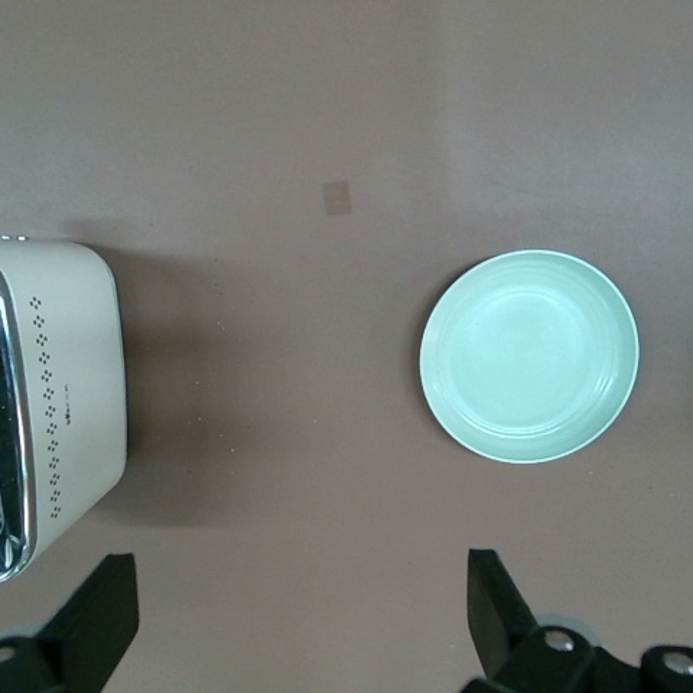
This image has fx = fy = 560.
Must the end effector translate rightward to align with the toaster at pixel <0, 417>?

No

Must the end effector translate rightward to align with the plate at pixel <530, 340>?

Yes

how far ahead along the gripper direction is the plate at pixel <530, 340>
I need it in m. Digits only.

0.366

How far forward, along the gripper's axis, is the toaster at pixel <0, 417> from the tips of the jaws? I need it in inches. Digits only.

8.1

